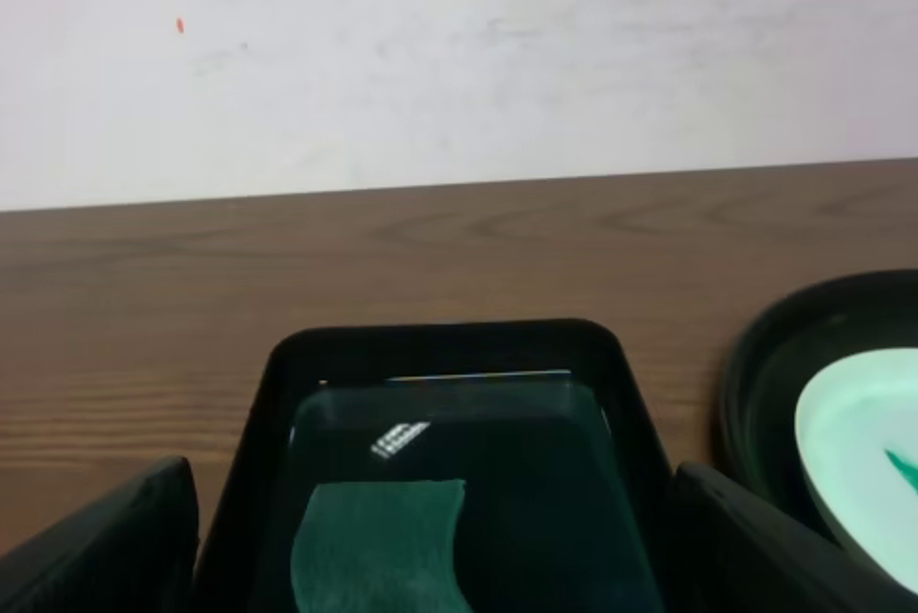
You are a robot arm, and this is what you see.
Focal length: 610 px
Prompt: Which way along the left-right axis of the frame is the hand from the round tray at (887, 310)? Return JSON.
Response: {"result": "left"}

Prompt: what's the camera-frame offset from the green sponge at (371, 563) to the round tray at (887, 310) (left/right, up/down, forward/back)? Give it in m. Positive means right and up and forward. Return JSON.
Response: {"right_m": 0.317, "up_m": 0.101, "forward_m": 0.126}

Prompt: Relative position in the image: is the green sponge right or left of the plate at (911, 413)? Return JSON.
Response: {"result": "left"}

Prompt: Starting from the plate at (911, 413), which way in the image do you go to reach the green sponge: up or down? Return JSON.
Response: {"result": "down"}

